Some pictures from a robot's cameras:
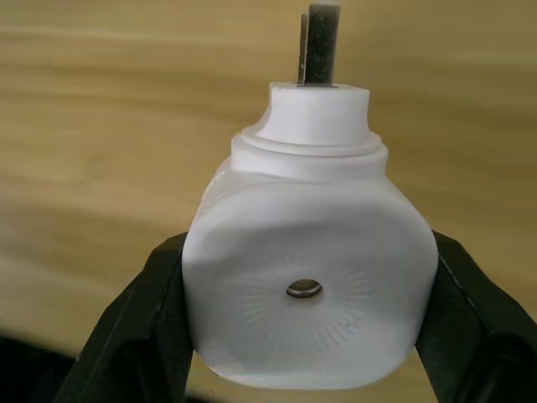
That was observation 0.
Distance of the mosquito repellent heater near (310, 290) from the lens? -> 75 millimetres
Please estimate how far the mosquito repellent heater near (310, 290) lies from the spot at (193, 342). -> 31 millimetres
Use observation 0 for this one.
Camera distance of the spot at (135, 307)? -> 62 millimetres
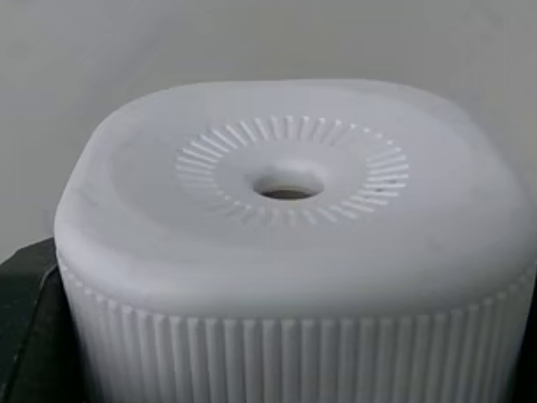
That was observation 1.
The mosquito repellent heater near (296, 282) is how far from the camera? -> 65 millimetres
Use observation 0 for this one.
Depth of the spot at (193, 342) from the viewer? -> 79 millimetres
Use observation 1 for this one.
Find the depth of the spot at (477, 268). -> 68 millimetres
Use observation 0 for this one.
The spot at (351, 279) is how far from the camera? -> 71 millimetres
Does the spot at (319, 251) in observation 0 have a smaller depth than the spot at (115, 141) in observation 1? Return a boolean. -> True
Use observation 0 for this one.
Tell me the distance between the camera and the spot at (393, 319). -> 75 millimetres
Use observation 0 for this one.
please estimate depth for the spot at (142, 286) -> 68 millimetres
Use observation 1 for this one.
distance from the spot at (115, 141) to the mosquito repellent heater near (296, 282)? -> 36 millimetres
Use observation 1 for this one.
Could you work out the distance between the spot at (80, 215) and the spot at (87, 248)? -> 6 millimetres
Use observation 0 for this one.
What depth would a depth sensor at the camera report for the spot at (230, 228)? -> 65 millimetres
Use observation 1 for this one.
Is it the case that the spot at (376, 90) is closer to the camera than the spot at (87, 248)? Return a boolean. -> False
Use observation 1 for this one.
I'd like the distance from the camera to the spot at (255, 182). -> 86 millimetres
